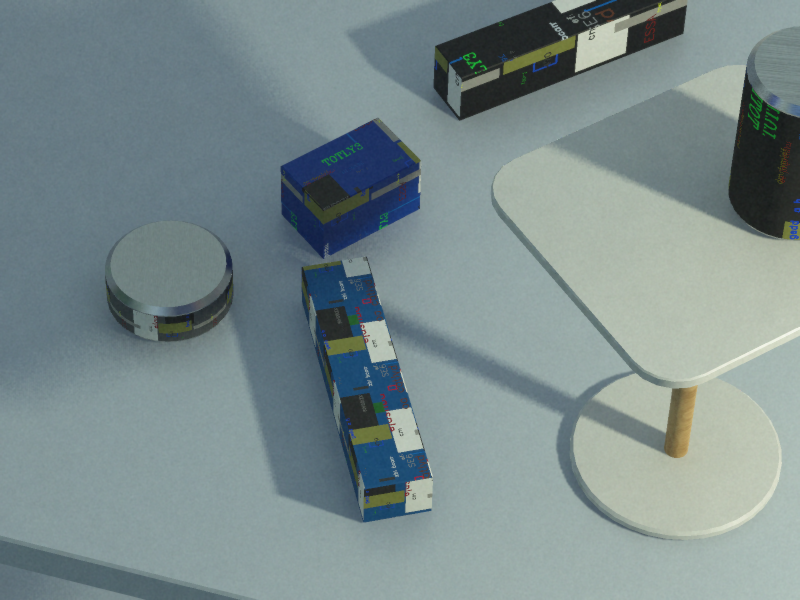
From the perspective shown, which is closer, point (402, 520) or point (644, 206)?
point (644, 206)

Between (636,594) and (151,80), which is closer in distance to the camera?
(636,594)

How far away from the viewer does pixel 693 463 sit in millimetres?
1914

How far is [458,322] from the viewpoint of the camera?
1.999 meters

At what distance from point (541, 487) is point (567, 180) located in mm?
238

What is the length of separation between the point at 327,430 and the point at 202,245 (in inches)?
6.24

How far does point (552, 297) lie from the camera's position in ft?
6.610

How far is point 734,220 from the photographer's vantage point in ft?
5.741

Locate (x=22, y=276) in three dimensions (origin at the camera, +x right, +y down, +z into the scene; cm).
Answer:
(-25.6, -1.6, 201.8)

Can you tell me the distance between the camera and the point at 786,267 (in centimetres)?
172.7

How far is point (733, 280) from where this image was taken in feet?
5.640

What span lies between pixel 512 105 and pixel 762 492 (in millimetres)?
382

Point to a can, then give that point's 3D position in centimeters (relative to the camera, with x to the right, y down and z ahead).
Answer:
[169,281], at (-15.3, -1.2, 197.1)

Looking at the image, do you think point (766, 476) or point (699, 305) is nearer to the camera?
point (699, 305)

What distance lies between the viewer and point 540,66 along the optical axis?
212.5 centimetres

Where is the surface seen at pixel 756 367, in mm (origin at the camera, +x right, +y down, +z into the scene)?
(237, 45, 1978)

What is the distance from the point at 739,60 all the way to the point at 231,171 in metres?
0.384

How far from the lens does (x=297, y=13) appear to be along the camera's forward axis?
2.191 meters
